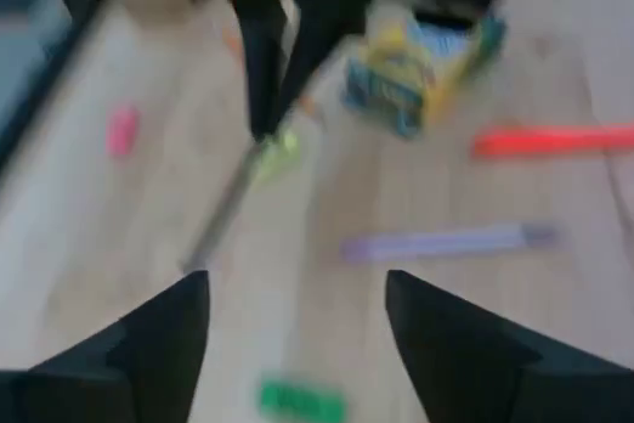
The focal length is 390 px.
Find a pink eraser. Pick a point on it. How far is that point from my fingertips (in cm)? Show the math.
Where the fingertips would meet: at (300, 290), depth ≈ 11.0 cm
Pink eraser: at (122, 128), depth ≈ 36.5 cm
Ahead = object depth - fingertip depth = 36.5 - 11.0 = 25.5 cm
Right of the fingertips ≈ -14.2 cm
Down from the fingertips ≈ -10.5 cm
Distance = sqrt(ahead^2 + right^2 + down^2) = sqrt(25.5^2 + (-14.2)^2 + (-10.5)^2) = 31.0 cm
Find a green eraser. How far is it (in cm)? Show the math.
Location: (305, 404)
Edge pixels: (260, 392), (345, 414)
Apparent size = sqrt((345 - 260)^2 + (414 - 392)^2) = 88 px
Physical size ≈ 4.8 cm
Distance = focal length * physical size / apparent size = 390 * 4.8 / 88 = 21.3 cm
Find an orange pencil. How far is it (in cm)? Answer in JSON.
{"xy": [502, 144], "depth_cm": 26.1}
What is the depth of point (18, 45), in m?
2.214
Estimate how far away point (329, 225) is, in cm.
27.2
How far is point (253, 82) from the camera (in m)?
0.201
